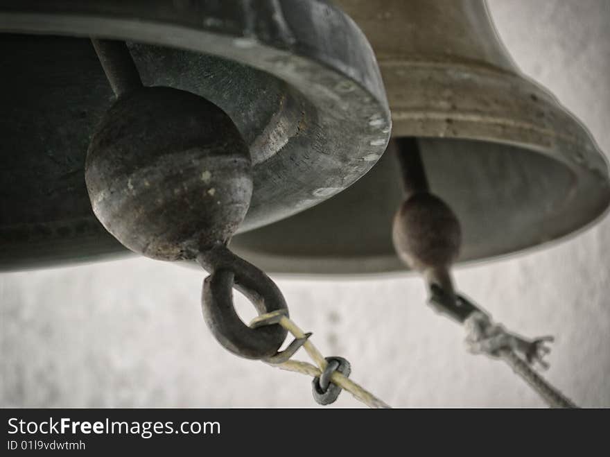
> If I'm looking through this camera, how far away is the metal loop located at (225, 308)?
86.4 cm
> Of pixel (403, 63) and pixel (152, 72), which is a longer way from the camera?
pixel (403, 63)
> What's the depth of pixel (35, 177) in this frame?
111.6 cm
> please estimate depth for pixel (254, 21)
76.8 cm
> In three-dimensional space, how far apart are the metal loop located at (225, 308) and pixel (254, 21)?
18.2 cm
